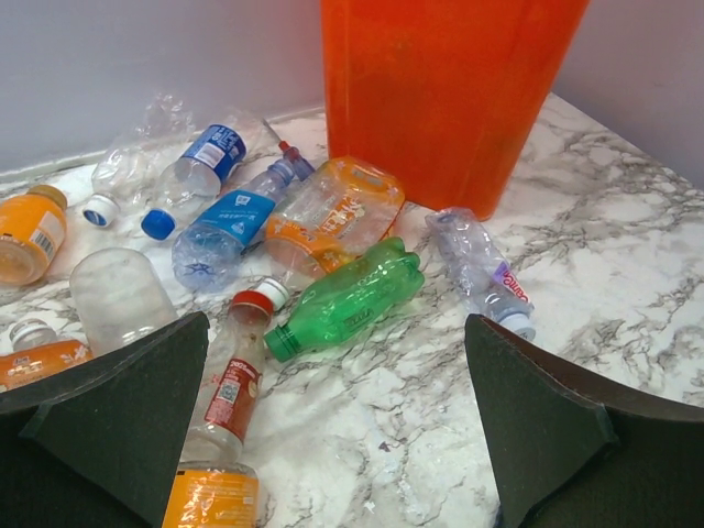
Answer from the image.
From the viewpoint of someone standing in front of the camera but facing away from the lens, on which side, right or left, does the blue-capped bottle located at x=189, y=184 sit relative to the green bottle located at x=341, y=303?
A. left B. right
Answer: A.
If someone pokes the right side of the green bottle located at x=341, y=303 from the camera's perspective, does it slide closer or farther with respect to the blue-capped bottle located at x=189, y=184?
A. closer B. farther
Answer: A.
